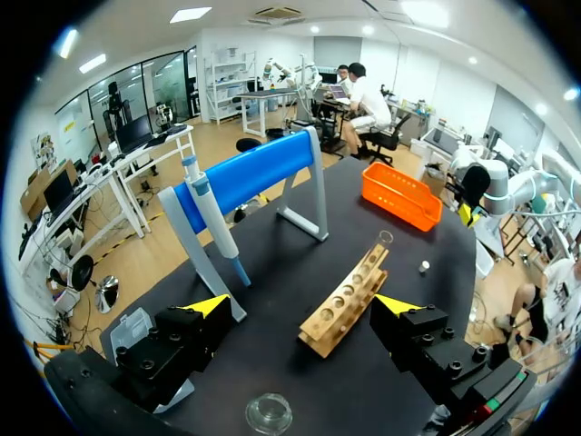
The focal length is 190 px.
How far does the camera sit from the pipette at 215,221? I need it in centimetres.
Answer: 22.0 centimetres.
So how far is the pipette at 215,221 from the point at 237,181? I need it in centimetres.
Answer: 7.1 centimetres.
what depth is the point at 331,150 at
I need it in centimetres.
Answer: 259.4 centimetres.
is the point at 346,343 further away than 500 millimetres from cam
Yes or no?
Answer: No.
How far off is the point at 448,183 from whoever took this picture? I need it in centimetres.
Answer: 33.4 centimetres.
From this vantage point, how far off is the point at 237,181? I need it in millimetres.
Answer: 259 millimetres.
